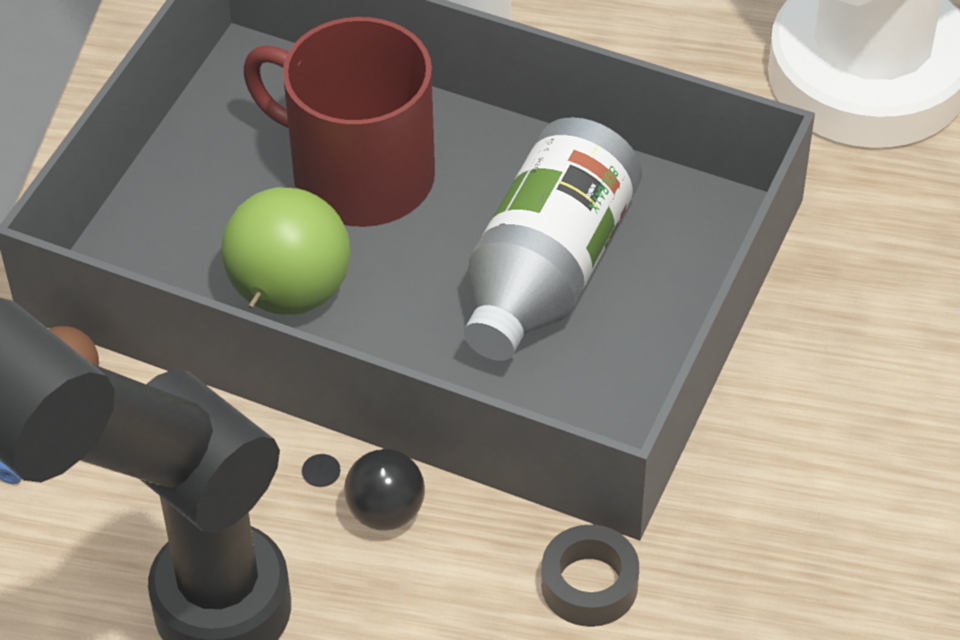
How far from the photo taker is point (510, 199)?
4.473 feet

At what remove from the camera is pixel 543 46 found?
1426 millimetres

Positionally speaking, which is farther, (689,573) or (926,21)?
(926,21)

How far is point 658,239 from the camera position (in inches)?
55.77

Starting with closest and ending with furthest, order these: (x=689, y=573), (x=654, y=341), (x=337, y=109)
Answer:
1. (x=689, y=573)
2. (x=654, y=341)
3. (x=337, y=109)

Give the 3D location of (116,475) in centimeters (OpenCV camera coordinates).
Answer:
(-19.6, 8.4, 132.1)

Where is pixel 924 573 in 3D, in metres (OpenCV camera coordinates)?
(0.232, 0.132, 1.277)

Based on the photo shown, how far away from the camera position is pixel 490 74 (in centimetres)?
146.4

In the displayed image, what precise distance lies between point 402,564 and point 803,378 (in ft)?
0.823

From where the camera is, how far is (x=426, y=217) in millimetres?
1429

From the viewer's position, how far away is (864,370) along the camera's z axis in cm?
136.0

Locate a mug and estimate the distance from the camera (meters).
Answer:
(355, 86), 1.448 meters

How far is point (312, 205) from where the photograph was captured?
134.6 cm

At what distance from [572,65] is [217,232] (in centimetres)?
22.9

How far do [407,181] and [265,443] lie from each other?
307mm

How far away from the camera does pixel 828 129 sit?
57.38 inches

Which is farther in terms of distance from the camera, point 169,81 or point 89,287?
point 169,81

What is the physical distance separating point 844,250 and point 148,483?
46.8 cm
